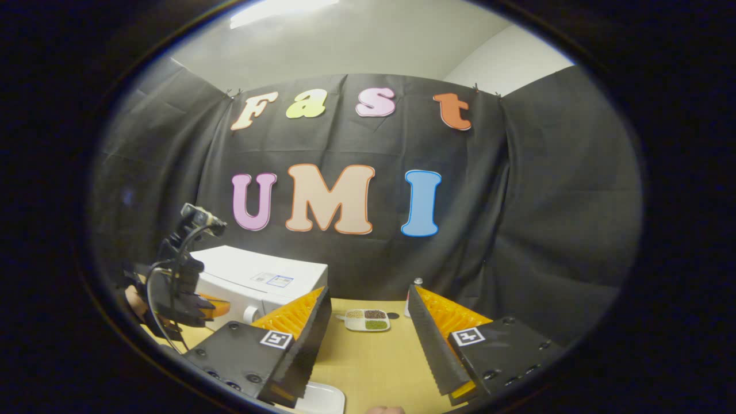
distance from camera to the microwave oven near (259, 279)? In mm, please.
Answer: 352 mm
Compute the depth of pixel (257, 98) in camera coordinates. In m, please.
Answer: 0.770 m
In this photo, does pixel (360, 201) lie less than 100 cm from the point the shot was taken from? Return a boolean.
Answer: true
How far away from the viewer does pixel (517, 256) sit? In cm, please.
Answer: 57.3 cm
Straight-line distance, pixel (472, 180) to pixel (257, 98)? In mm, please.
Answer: 1324 mm
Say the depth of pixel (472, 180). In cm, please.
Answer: 73.9 cm
